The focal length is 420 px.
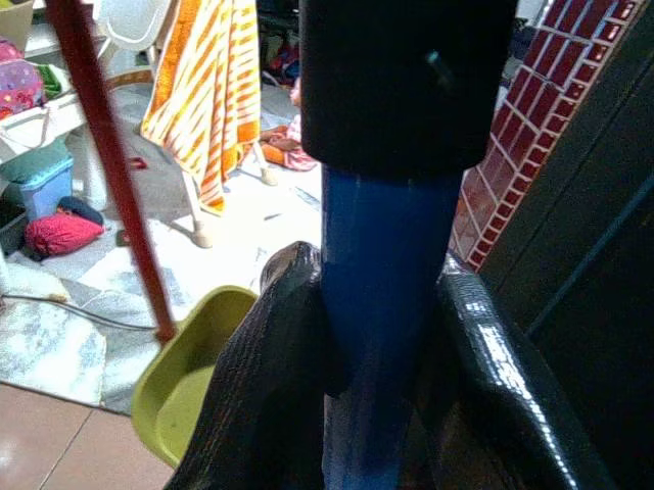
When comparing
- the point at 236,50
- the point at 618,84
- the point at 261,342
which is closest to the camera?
the point at 261,342

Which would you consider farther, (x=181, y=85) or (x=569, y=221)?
(x=181, y=85)

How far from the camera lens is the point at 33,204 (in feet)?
3.648

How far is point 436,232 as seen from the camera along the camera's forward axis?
6.0cm

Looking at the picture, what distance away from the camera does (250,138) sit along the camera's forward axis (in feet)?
4.616

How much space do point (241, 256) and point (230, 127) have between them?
0.419m

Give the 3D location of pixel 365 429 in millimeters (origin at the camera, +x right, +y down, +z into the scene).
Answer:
(7, 39, 84)

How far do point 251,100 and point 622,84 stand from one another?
1124 millimetres

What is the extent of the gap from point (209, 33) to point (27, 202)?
675 mm

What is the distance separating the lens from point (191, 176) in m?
1.269

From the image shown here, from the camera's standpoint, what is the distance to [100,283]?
108.5 centimetres

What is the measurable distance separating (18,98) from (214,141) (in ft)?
1.662

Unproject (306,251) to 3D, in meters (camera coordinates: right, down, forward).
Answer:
(-0.005, 0.002, 0.080)

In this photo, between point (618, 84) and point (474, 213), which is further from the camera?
point (474, 213)

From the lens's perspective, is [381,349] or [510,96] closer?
[381,349]

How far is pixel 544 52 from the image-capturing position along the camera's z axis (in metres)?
0.507

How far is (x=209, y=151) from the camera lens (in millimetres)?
1297

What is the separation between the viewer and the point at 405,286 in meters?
0.063

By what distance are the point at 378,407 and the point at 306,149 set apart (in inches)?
1.98

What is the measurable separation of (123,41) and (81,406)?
0.955m

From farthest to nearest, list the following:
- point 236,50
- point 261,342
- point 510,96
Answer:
point 236,50 → point 510,96 → point 261,342

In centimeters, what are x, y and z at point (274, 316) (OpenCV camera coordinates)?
(-0.9, 1.2, 6.5)

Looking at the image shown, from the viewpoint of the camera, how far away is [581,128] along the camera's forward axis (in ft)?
1.455
